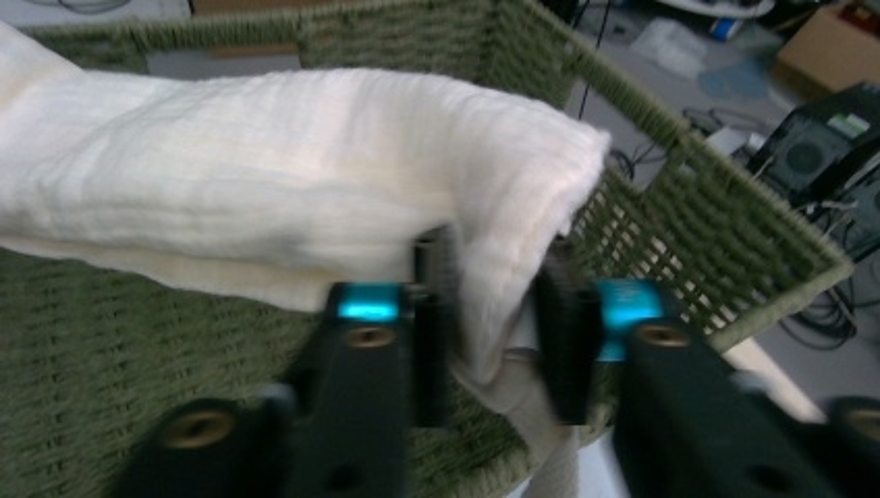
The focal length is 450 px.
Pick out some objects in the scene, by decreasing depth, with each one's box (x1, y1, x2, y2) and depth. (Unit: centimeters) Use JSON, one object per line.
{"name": "cardboard box", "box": [772, 6, 880, 100], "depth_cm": 180.7}
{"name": "black cable", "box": [708, 108, 772, 133], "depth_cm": 176.2}
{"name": "black cable", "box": [683, 108, 724, 135], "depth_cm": 171.1}
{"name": "black cable", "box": [807, 208, 843, 234], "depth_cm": 124.2}
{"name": "black electronic device", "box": [816, 139, 880, 261], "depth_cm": 119.9}
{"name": "black cable", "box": [793, 313, 857, 347], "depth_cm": 118.2}
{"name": "black electronic device", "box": [749, 83, 880, 205], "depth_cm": 115.7}
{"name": "green woven basket", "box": [0, 0, 851, 498], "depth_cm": 22.7}

